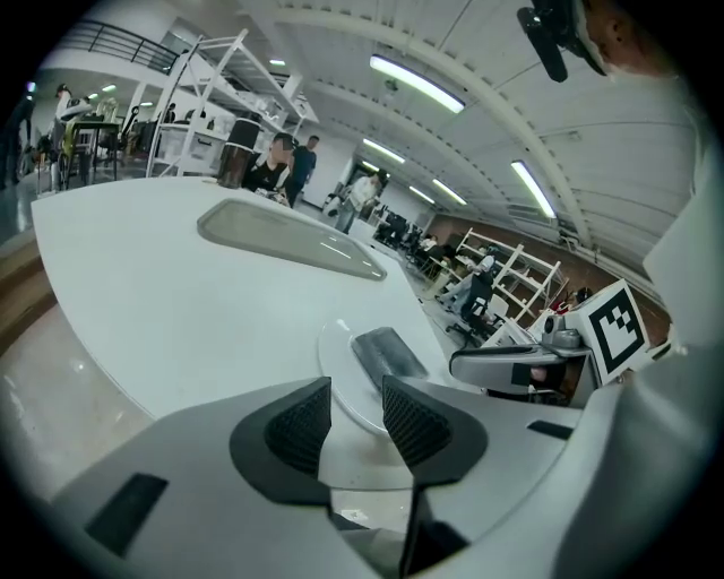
the depth at the plate seen at column 336, row 372 (inches)? Number only.
4.9
the depth at point column 336, row 144 (inches)? Number only.
181.9
the depth at point column 395, row 238 (inches)? Number only.
186.7
